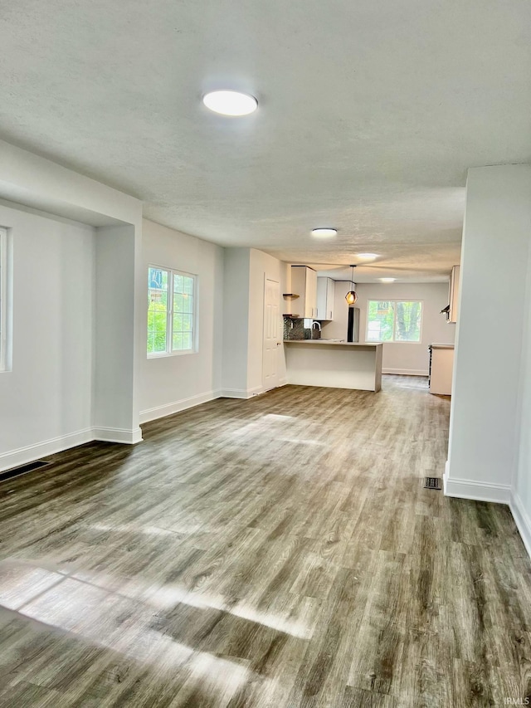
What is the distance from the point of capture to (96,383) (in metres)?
5.06

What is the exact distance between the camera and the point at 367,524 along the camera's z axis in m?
3.17

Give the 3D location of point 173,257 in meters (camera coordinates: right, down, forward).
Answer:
(-1.25, -1.31, 6.42)

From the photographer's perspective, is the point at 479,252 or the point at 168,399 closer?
the point at 479,252

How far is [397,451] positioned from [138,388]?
2.84 meters

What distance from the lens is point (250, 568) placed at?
2.55 metres

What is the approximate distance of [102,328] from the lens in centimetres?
501

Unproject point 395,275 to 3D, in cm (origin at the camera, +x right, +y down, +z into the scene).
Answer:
(298, -181, 1080)

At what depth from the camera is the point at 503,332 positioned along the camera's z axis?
3545 mm

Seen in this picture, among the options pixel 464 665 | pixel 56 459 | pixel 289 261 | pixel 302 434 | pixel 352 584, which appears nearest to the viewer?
pixel 464 665

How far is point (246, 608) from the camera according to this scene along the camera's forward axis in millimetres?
2199

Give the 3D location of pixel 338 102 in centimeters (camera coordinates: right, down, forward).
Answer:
(40, -137, 257)

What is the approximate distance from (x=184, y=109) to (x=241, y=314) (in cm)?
523

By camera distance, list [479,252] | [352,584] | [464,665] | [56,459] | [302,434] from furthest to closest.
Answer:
[302,434], [56,459], [479,252], [352,584], [464,665]

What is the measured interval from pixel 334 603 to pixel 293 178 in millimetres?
3187

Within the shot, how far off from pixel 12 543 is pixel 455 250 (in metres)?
6.73

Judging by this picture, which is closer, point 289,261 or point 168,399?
point 168,399

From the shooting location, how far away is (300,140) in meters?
3.13

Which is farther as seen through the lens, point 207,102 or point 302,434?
point 302,434

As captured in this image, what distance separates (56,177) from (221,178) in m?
1.33

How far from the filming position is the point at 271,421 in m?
6.34

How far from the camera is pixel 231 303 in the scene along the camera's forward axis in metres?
7.94

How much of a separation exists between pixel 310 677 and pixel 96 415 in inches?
154
